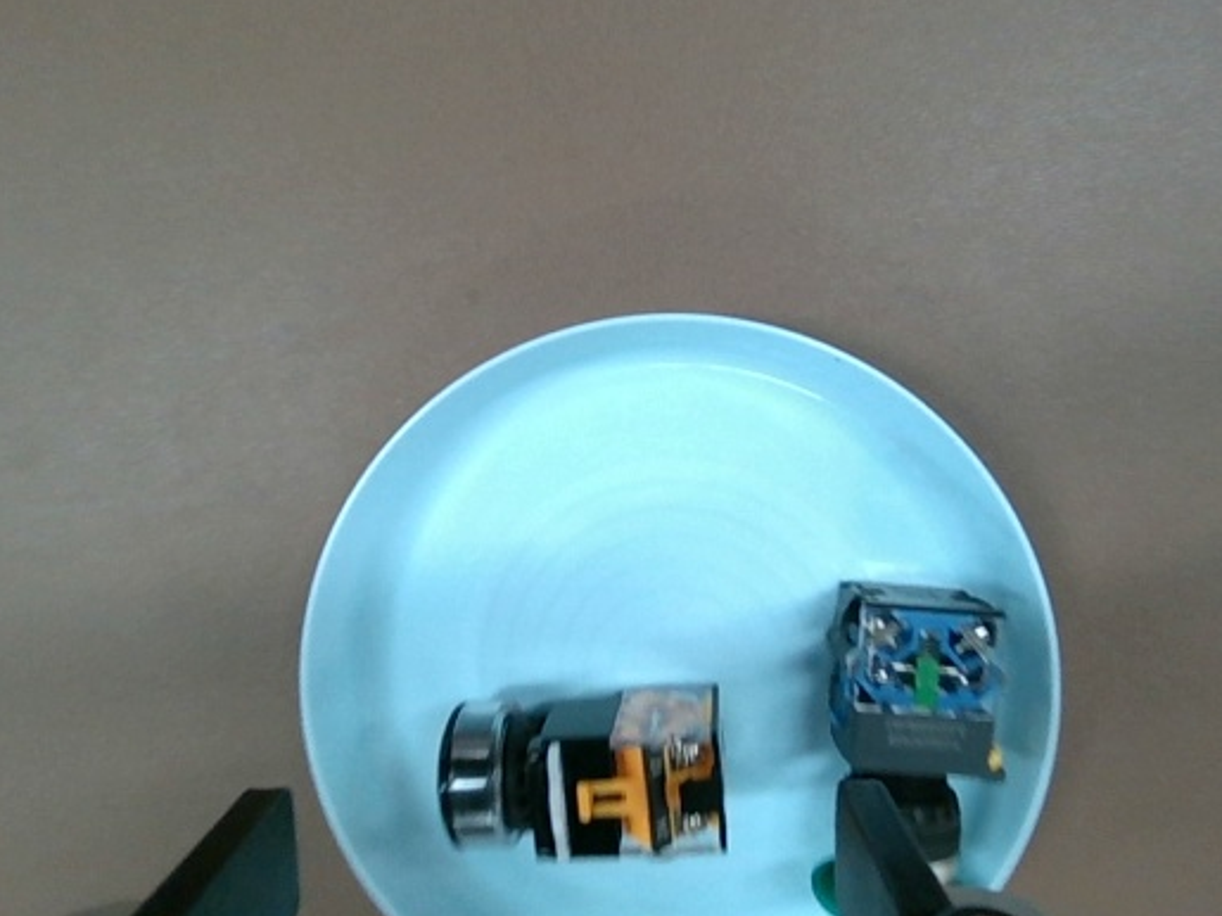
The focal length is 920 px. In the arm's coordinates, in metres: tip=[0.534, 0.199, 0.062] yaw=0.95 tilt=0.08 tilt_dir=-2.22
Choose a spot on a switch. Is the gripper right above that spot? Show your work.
Switch: pixel (587, 770)
Spot straight below the gripper: (613, 668)
Gap right in the picture ~ -0.003 m
Gap up in the picture ~ -0.012 m
Picture right, in the arm's axes = (cos(yaw), sin(yaw)) = (cos(0.95), sin(0.95)) = (0.582, 0.813)
Picture up, in the arm's axes = (-sin(yaw), cos(yaw)) = (-0.813, 0.582)
Move = gap right * picture right + gap up * picture up = -0.003 * (0.582, 0.813) + (-0.012) * (-0.813, 0.582) = (0.008, -0.009) m
Target = tip + move = (0.534, 0.199) + (0.008, -0.009) = (0.542, 0.190) m
Distance to move = sqrt(0.008**2 + (-0.009)**2) = 0.012 m
Lined up (within 0.02 m)? 0.012 < 0.02, so yes
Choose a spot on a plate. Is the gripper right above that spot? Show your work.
Plate: pixel (646, 492)
Spot straight below the gripper: (613, 668)
Gap right in the picture ~ 0.010 m
Gap up in the picture ~ 0.046 m
Picture right, in the arm's axes = (cos(yaw), sin(yaw)) = (cos(0.95), sin(0.95)) = (0.582, 0.813)
Picture up, in the arm's axes = (-sin(yaw), cos(yaw)) = (-0.813, 0.582)
Move = gap right * picture right + gap up * picture up = 0.010 * (0.582, 0.813) + 0.046 * (-0.813, 0.582) = (-0.032, 0.035) m
Target = tip + move = (0.534, 0.199) + (-0.032, 0.035) = (0.502, 0.234) m
Distance to move = sqrt((-0.032)**2 + 0.035**2) = 0.047 m
Lined up (within 0.02 m)? 0.047 >= 0.02, so no
